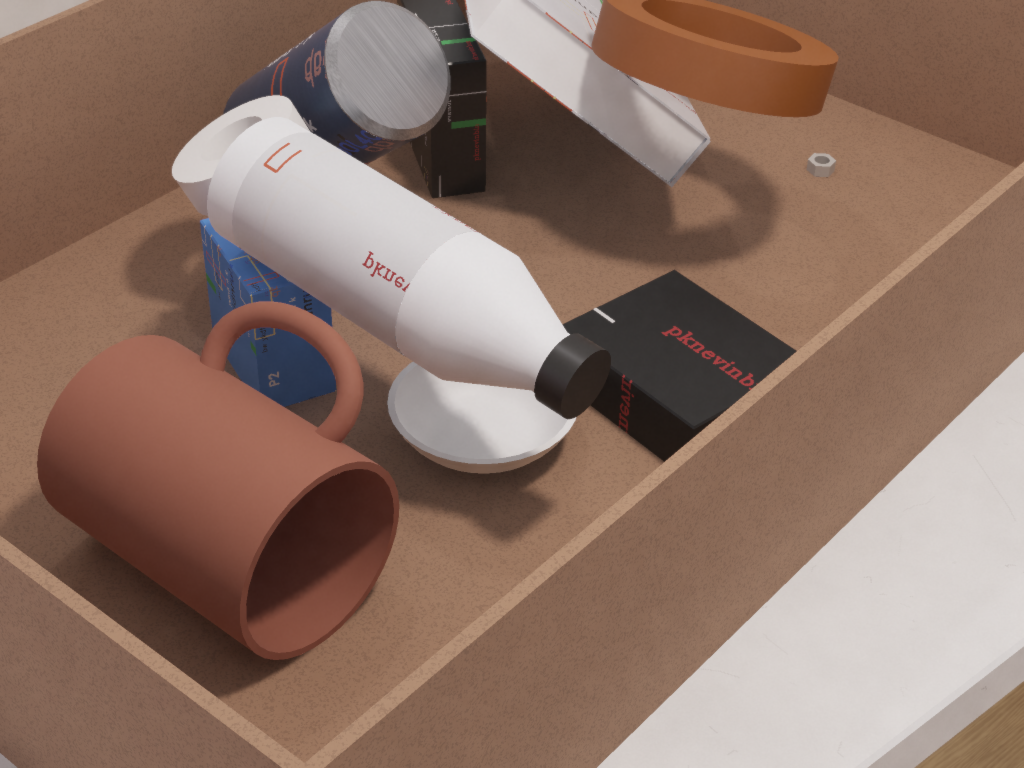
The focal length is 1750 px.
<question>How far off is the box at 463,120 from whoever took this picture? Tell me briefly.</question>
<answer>It's about 87.5 centimetres away.</answer>
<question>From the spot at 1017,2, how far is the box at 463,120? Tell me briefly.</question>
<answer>Looks like 28.7 centimetres.</answer>
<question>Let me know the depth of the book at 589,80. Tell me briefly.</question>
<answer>The depth is 81.2 centimetres.</answer>
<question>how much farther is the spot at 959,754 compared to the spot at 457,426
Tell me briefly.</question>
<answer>98.2 centimetres more distance.</answer>
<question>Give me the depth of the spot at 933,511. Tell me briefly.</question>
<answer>72.7 centimetres from the camera.</answer>
